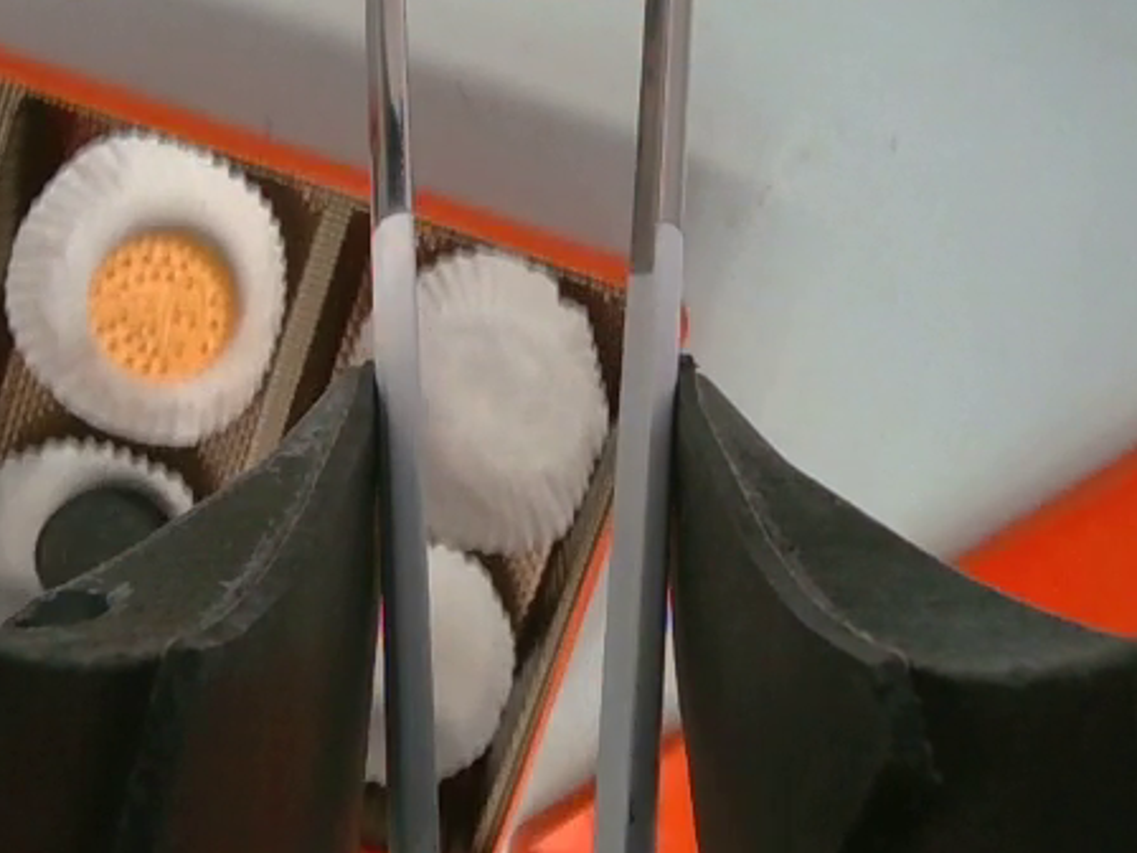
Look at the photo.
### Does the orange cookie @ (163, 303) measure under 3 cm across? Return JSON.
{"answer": false}

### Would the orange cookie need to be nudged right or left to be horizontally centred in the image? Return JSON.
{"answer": "right"}

